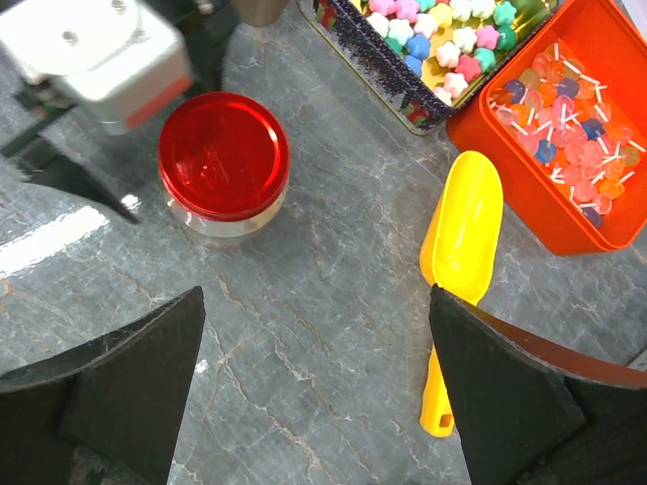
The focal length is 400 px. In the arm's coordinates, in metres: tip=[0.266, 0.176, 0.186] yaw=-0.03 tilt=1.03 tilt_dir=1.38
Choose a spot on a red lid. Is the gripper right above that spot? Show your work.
Red lid: pixel (223, 146)
Where the gripper would land: (266, 300)
Gap right in the image ≈ -0.035 m
Gap up in the image ≈ 0.076 m
Image right, in the arm's axes = (cos(yaw), sin(yaw)) = (cos(-0.03), sin(-0.03)) = (1.000, -0.030)
Image up, in the arm's axes = (-sin(yaw), cos(yaw)) = (0.030, 1.000)
Move = gap right × image right + gap up × image up = -0.035 × (1.000, -0.030) + 0.076 × (0.030, 1.000) = (-0.033, 0.077) m
New position = tip + move = (0.266, 0.176) + (-0.033, 0.077) = (0.233, 0.253) m
Distance to move = √((-0.033)² + 0.077²) = 0.084 m
Lined up (within 0.02 m)? 0.084 ≥ 0.02, so no
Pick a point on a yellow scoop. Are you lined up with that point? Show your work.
Yellow scoop: pixel (459, 247)
Where the gripper would land: (266, 300)
Gap right in the image ≈ 0.148 m
Gap up in the image ≈ 0.039 m
Image right, in the arm's axes = (cos(yaw), sin(yaw)) = (cos(-0.03), sin(-0.03)) = (1.000, -0.030)
Image up, in the arm's axes = (-sin(yaw), cos(yaw)) = (0.030, 1.000)
Move = gap right × image right + gap up × image up = 0.148 × (1.000, -0.030) + 0.039 × (0.030, 1.000) = (0.149, 0.035) m
New position = tip + move = (0.266, 0.176) + (0.149, 0.035) = (0.415, 0.211) m
Distance to move = √(0.149² + 0.035²) = 0.153 m
Lined up (within 0.02 m)? 0.153 ≥ 0.02, so no
